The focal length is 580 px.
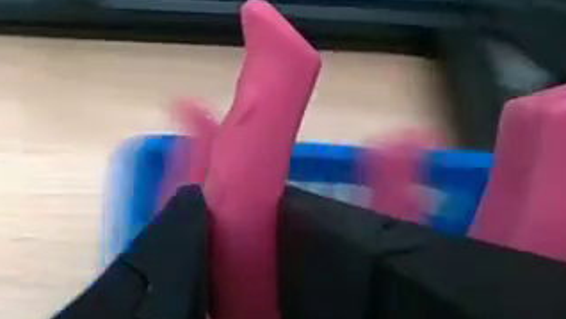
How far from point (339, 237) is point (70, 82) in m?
0.172

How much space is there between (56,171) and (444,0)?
0.174 meters

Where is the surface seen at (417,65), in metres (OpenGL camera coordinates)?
(0.056, 0.040, -0.255)

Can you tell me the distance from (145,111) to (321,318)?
15.8cm

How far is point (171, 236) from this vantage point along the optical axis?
0.080 m

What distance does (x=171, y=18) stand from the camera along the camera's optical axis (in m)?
0.224

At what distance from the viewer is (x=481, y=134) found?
23.0cm

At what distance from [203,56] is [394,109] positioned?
8.0 centimetres

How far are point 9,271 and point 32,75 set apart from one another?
0.078m

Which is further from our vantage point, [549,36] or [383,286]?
[549,36]

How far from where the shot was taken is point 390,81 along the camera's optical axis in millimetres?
249

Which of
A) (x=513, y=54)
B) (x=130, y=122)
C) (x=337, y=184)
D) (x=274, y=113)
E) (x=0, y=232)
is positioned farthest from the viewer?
(x=513, y=54)

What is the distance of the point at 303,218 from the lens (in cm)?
8.6

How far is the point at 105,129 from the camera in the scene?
8.30 inches

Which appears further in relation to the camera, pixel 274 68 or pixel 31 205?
pixel 31 205

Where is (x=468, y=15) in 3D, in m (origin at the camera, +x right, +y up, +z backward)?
(0.076, 0.060, -0.251)

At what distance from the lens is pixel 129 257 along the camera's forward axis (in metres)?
0.073

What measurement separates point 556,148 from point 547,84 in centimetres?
15.7

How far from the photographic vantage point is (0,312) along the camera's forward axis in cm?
17.4

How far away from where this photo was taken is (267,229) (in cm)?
9.6

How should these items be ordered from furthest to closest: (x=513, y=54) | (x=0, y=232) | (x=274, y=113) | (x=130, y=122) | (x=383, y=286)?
(x=513, y=54) > (x=130, y=122) > (x=0, y=232) > (x=274, y=113) > (x=383, y=286)

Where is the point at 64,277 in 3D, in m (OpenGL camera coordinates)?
(-0.071, -0.039, -0.184)

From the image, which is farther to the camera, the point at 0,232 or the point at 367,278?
the point at 0,232
